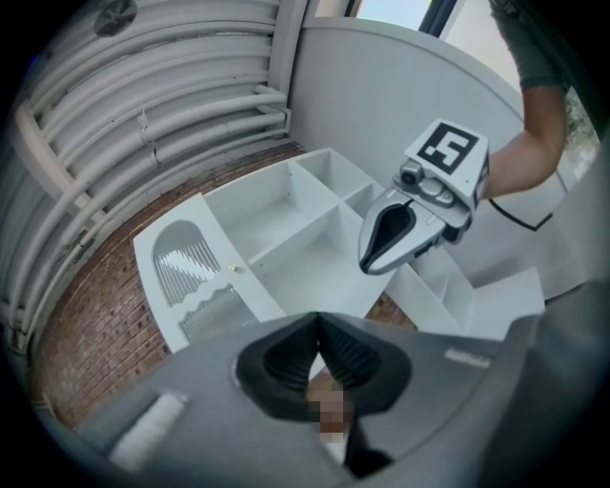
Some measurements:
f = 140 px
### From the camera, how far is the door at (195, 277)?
32.4 cm.

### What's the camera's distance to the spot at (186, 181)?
82.0 cm.

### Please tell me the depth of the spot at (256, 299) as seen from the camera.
32.5 cm.

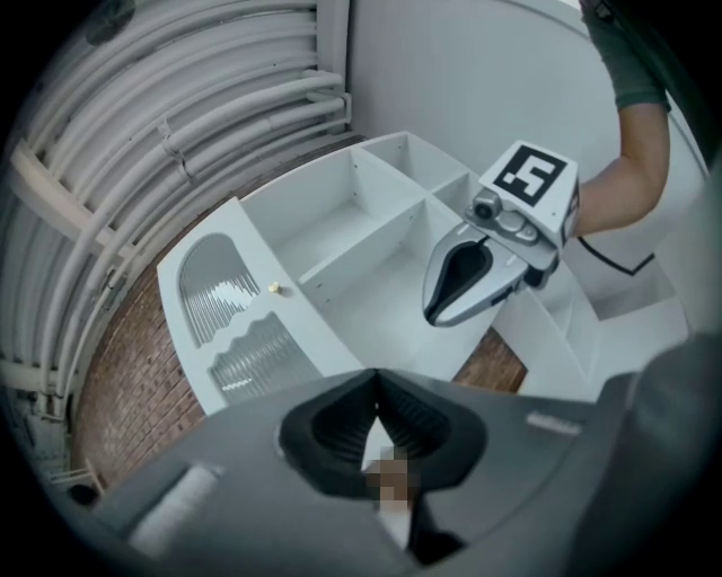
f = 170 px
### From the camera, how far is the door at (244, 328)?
26.1 cm.

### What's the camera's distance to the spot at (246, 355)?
25.6 cm.

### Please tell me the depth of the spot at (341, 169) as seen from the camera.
53.3 cm.

